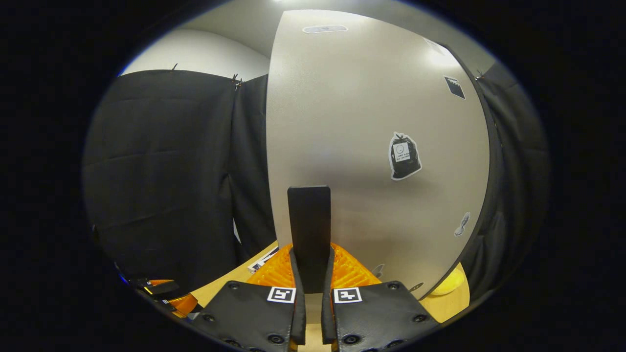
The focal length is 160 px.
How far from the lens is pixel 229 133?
2.089 feet

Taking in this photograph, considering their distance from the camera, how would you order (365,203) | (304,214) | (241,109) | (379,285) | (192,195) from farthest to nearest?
1. (241,109)
2. (192,195)
3. (365,203)
4. (304,214)
5. (379,285)

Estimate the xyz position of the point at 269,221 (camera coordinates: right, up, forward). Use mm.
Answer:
(-188, -199, 613)

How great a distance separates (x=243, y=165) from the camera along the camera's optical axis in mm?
604

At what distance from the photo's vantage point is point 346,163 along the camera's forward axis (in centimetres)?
13.9

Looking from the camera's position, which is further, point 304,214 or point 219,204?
point 219,204

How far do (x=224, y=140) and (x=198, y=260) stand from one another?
0.66m

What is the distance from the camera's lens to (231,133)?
63.1cm

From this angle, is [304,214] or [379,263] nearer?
[304,214]

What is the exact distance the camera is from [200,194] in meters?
0.52

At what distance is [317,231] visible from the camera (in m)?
0.12

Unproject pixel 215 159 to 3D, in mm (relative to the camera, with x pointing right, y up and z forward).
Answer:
(-436, 101, 586)

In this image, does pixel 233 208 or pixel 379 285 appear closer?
pixel 379 285

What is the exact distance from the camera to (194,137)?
0.49m

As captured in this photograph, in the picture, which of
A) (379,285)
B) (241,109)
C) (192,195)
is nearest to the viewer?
(379,285)

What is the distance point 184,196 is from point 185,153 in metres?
0.20

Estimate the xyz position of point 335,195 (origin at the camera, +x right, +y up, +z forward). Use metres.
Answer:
(0.019, -0.017, 0.144)

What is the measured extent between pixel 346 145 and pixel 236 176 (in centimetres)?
61.1

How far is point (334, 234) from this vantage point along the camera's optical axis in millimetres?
149

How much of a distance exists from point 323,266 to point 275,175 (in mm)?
105

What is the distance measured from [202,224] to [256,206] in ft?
0.89

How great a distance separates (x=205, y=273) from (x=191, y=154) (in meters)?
0.65

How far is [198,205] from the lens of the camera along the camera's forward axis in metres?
0.51
